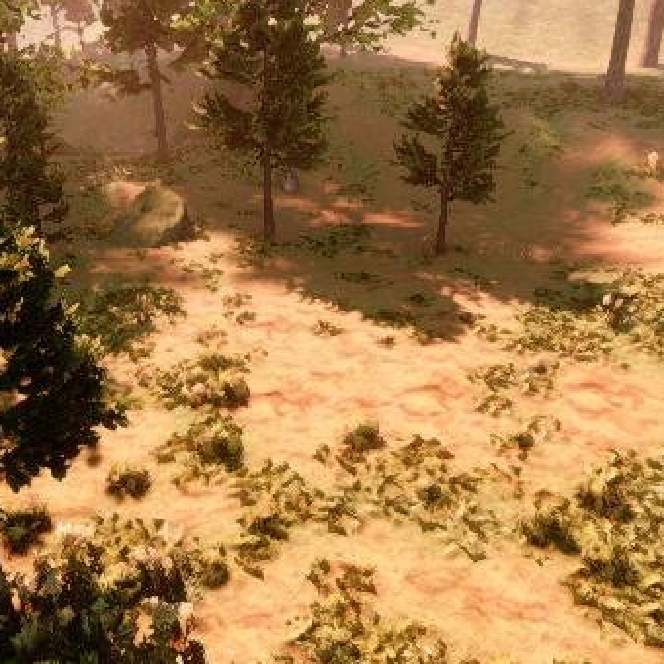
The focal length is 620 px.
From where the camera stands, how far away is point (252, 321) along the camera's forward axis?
14.9 meters

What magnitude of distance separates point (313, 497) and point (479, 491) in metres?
2.43

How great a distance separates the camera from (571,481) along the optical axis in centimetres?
1035

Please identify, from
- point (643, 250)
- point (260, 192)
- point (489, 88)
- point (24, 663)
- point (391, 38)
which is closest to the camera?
point (24, 663)

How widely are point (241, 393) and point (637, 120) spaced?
2218cm

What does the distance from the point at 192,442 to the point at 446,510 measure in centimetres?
410

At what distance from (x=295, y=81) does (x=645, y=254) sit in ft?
35.9

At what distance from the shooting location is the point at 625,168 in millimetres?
23755

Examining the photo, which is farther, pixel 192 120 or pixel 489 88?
pixel 192 120

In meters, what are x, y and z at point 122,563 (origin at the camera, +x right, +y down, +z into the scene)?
(-2.71, 2.89, 8.10)

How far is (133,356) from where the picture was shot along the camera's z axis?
42.9ft

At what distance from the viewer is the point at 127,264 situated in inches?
714

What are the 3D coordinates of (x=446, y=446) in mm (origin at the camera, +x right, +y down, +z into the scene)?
(1737, 1754, 10905)

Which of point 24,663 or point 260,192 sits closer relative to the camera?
point 24,663

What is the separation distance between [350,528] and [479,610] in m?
1.83

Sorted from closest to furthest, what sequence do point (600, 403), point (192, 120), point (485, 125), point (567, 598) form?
point (567, 598) < point (600, 403) < point (485, 125) < point (192, 120)

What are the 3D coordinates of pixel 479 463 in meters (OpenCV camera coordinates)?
(2.17, 1.94, 10.55)

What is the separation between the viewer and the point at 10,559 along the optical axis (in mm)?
8212

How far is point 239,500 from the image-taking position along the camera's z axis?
951 centimetres

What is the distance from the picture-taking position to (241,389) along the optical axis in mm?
11770

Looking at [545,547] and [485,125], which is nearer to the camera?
[545,547]

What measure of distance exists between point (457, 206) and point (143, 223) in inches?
480

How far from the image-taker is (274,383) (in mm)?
12488
